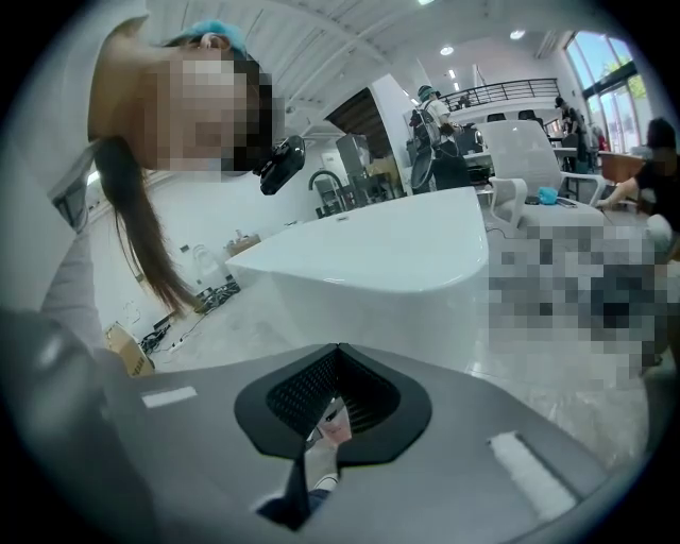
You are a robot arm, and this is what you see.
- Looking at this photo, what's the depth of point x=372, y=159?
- Depth: 131.0 inches.
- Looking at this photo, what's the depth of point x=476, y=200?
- Depth: 13.3 inches.
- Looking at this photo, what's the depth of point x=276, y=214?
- Depth: 150.3 inches.
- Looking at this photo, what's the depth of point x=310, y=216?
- Depth: 178.0 inches.
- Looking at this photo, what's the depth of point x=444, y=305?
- Depth: 5.3 inches.
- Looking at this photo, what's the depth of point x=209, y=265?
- Depth: 103.7 inches.
